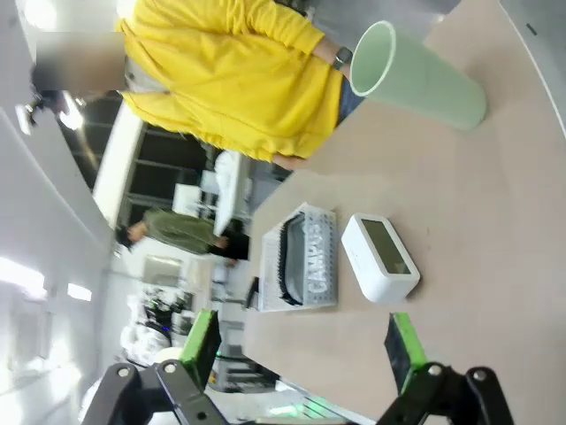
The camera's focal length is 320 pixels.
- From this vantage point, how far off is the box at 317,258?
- 24.2 in
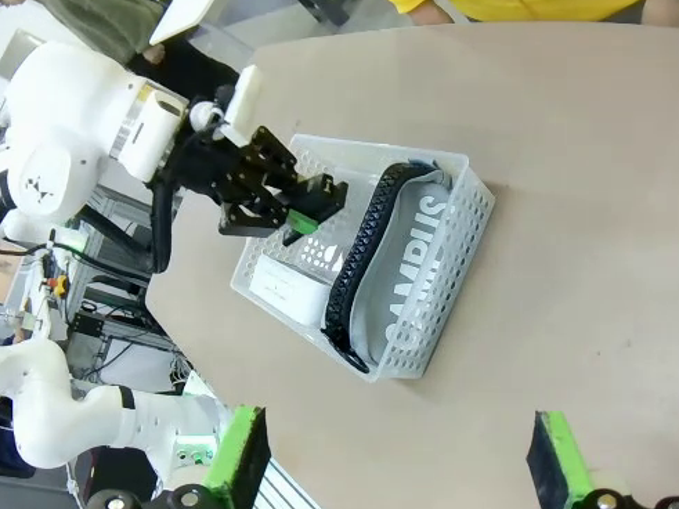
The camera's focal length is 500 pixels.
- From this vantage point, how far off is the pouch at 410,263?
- 17.6 in
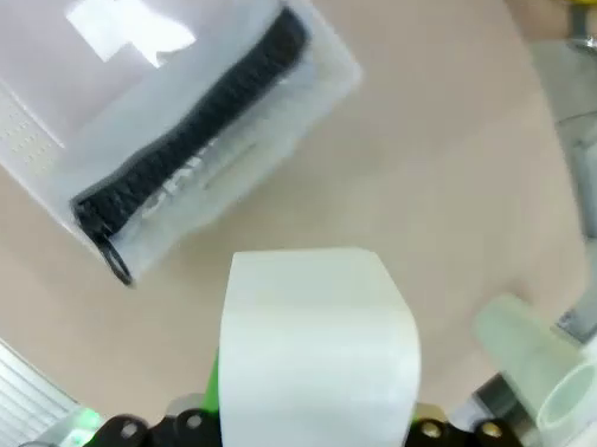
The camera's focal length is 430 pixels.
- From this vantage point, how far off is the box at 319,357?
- 3.4 in
